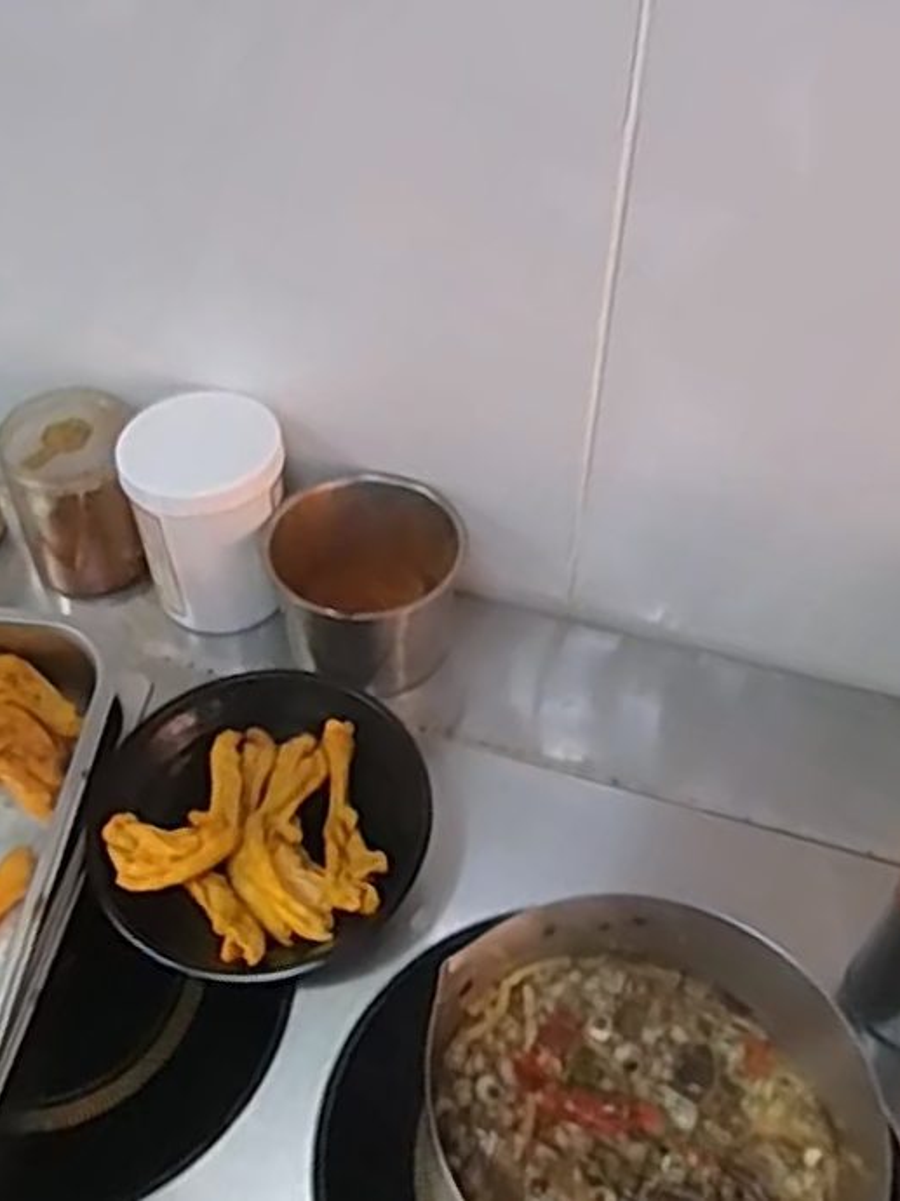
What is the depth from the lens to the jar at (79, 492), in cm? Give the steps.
Opposite edges: (61, 387), (82, 598)
Physical size across the view ≈ 16.1 cm
Size in the image = √((82 - 61)² + (598 - 387)²) = 212 px
Focal length ≈ 1160 px
Depth = focal length × physical size / size in the image = 1160 × 16.1 / 212 = 88.1 cm
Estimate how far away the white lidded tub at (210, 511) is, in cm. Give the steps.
Opposite edges: (200, 390), (200, 633)
Physical size across the view ≈ 17.4 cm
Size in the image = 633 - 390 = 243 px
Depth = focal length × physical size / size in the image = 1160 × 17.4 / 243 = 83.1 cm
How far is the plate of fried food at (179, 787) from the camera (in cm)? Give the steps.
Opposite edges: (87, 825), (432, 825)
Physical size across the view ≈ 19.7 cm
Size in the image = 432 - 87 = 345 px
Depth = focal length × physical size / size in the image = 1160 × 19.7 / 345 = 66.2 cm
